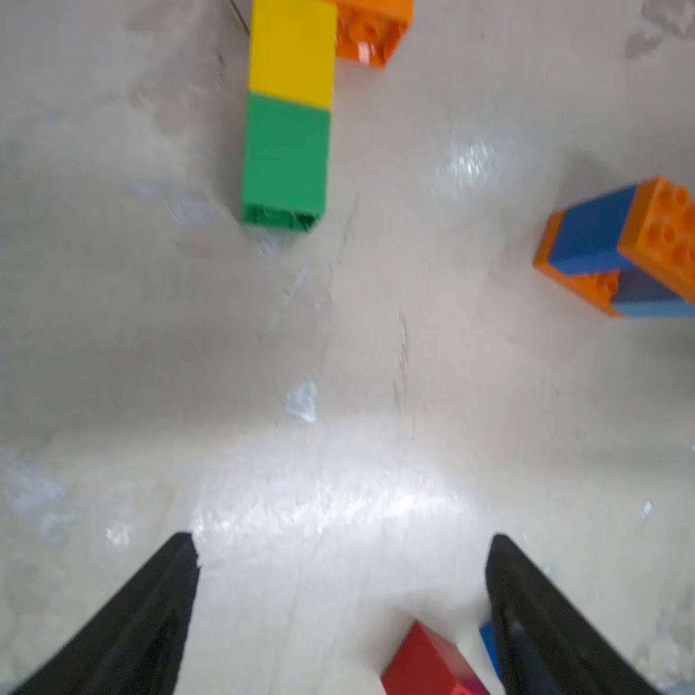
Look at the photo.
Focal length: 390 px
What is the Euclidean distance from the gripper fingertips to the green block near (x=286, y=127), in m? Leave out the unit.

0.135

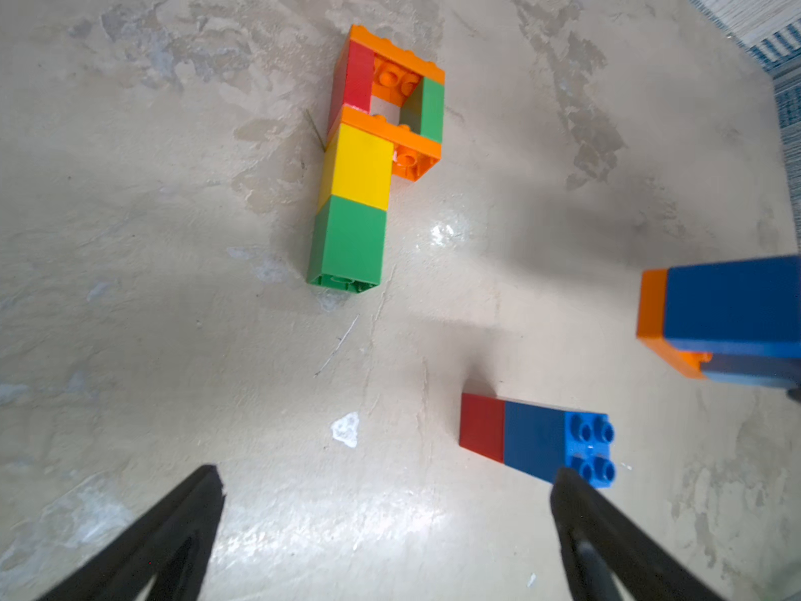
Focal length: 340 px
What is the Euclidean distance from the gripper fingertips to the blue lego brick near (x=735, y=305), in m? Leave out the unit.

0.143

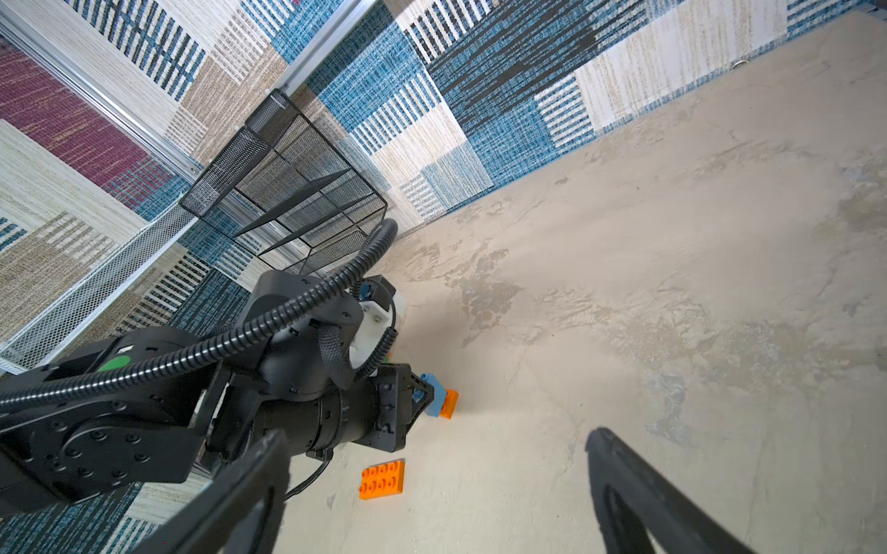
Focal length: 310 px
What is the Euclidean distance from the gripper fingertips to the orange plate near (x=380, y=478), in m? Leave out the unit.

0.360

